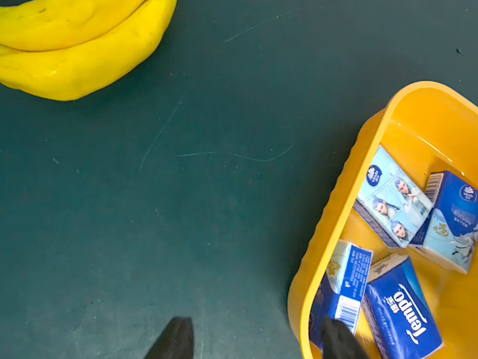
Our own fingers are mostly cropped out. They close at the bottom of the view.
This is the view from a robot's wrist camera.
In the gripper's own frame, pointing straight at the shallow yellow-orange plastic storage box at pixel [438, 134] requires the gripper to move down.
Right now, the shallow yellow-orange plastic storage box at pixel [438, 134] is 11.5 inches from the gripper tips.
